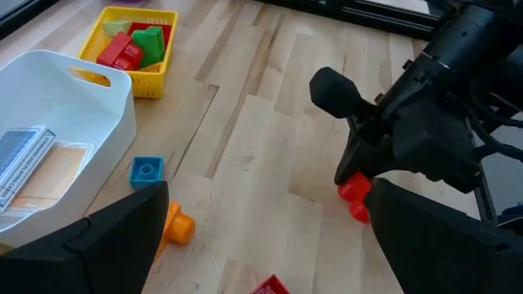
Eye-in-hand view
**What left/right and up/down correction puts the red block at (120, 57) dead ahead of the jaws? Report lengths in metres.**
left by 0.167, up by 0.031

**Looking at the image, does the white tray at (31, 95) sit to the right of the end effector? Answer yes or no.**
no

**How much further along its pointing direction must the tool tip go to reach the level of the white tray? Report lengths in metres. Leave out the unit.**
0.246

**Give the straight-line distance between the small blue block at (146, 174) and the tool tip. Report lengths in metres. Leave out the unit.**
0.230

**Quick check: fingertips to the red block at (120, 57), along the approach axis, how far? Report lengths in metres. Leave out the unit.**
0.287

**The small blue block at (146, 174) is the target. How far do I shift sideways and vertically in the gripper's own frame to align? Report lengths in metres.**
left by 0.113, down by 0.084

